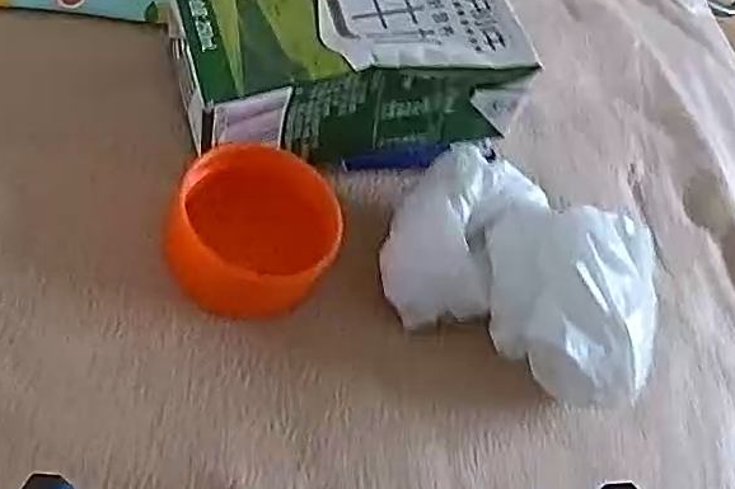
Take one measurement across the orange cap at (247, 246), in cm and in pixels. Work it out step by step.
Real size ≈ 5.2 cm
Endpoints: (221, 316), (284, 150)
Size in pixels = sqrt((284 - 221)^2 + (316 - 150)^2) = 178 px
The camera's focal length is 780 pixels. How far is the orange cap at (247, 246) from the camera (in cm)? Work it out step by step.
Depth = focal length * real size / size in pixels = 780 * 5.2 / 178 = 22.8 cm
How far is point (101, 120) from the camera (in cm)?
23.4
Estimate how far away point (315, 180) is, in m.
0.225
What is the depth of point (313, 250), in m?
0.221
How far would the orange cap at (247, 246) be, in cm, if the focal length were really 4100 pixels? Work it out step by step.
Depth = focal length * real size / size in pixels = 4100 * 5.2 / 178 = 119.8 cm
